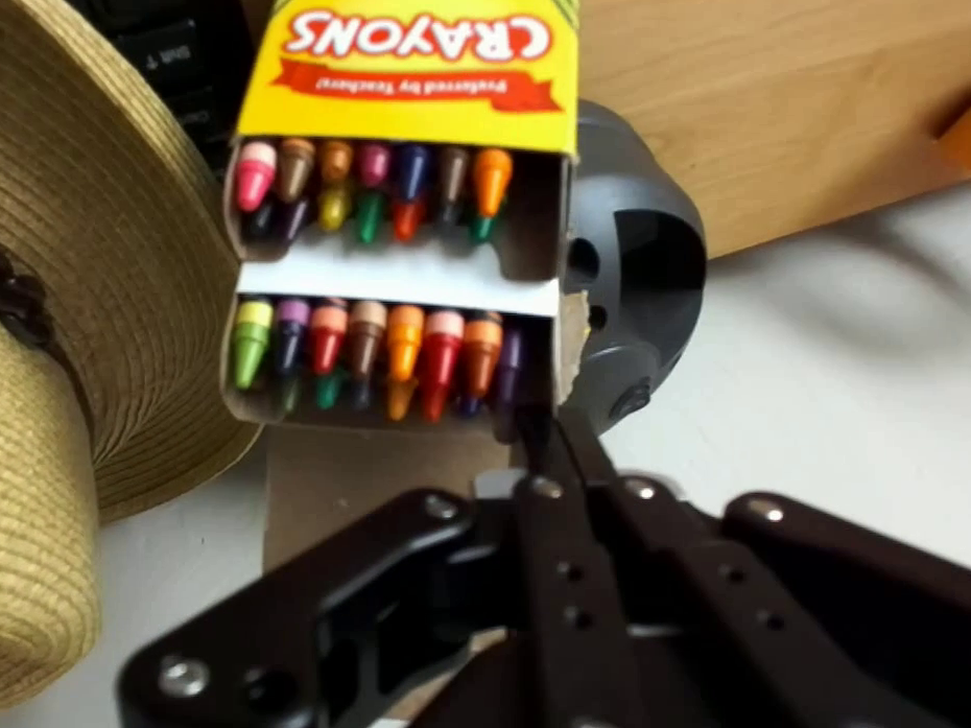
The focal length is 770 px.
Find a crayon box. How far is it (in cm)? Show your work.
Location: (397, 182)
Endpoints: (222, 209), (567, 213)
Size in the image = sqrt((567 - 222)**2 + (213 - 209)**2) = 345 px
Physical size ~ 7.0 cm
Depth = focal length * physical size / size in the image = 770 * 7.0 / 345 = 15.6 cm
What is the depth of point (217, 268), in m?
0.228
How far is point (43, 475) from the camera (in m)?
0.189
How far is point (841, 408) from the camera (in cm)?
42.2
